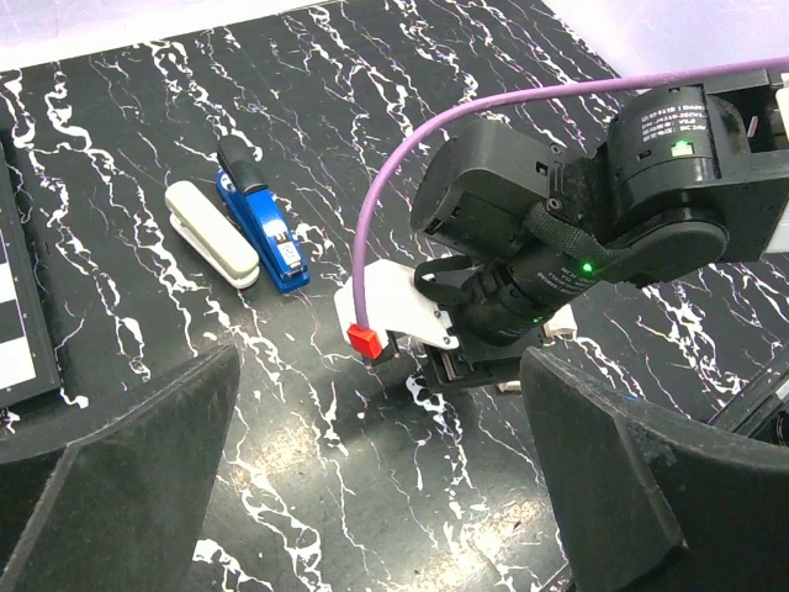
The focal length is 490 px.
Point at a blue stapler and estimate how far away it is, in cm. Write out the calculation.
Position in the image: (261, 227)
Edge pixels: (219, 147), (297, 287)
Span in the image = sqrt((297 - 219)^2 + (287 - 147)^2) = 160 px
Real span ≈ 14.9 cm
Depth = focal length * real span / span in the image = 490 * 14.9 / 160 = 45.6 cm
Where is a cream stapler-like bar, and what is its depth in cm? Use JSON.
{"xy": [212, 236], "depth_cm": 42.1}
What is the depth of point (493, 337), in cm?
32.9
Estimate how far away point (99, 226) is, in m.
0.450
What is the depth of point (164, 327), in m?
0.421
